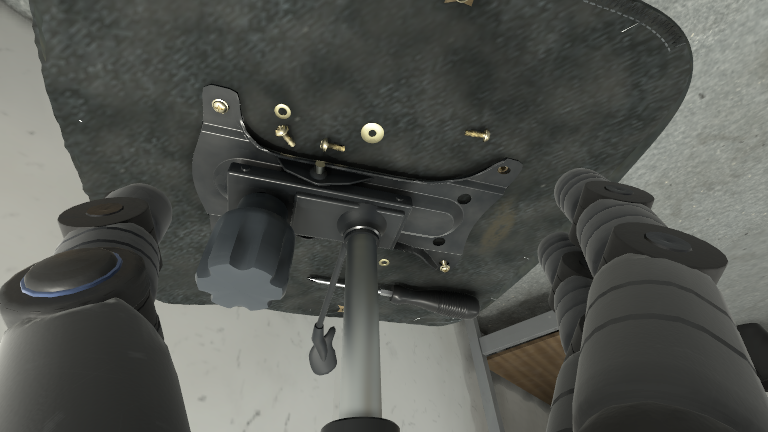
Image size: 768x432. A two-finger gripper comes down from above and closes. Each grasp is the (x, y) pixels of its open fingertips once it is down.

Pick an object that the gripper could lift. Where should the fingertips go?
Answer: [[475, 156], [484, 104]]

